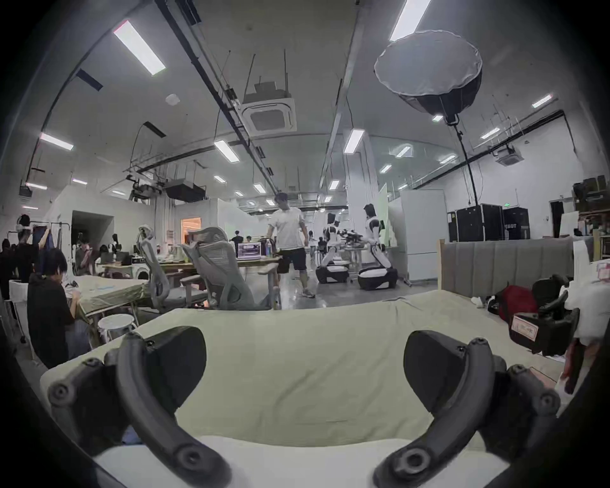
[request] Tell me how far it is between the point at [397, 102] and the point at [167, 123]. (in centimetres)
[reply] ~727 cm.
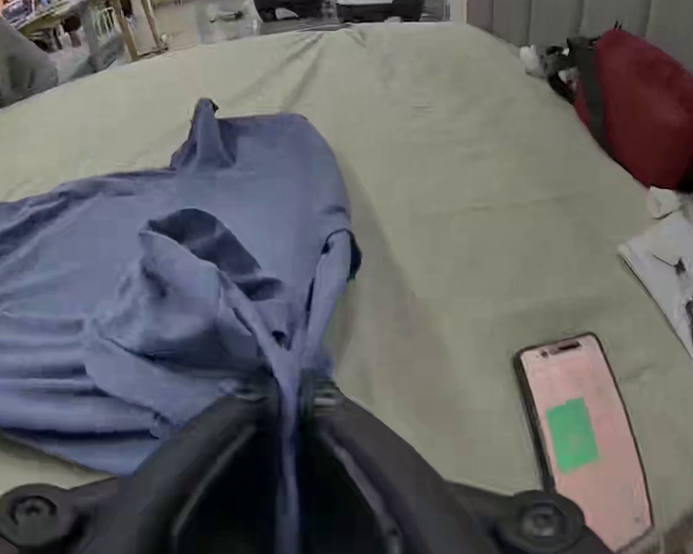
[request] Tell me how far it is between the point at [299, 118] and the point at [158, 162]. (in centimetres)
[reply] ~19 cm.
